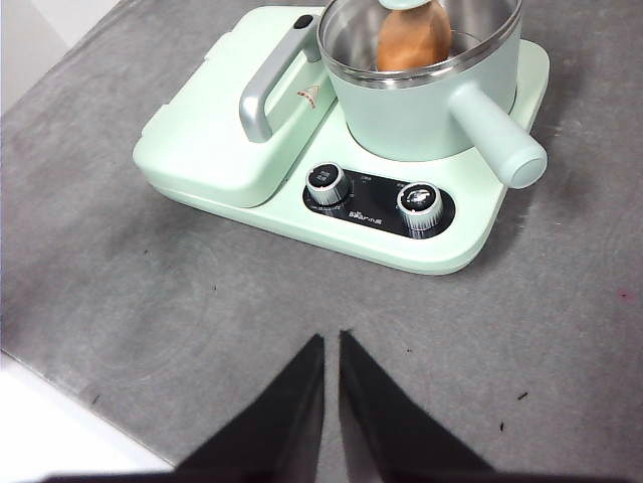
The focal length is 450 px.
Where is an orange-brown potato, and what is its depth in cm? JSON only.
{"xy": [412, 39], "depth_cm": 35.3}
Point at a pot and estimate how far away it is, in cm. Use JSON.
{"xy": [423, 110], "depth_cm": 33.7}
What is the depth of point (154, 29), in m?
0.791
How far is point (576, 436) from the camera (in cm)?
29.6
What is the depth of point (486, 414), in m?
0.318
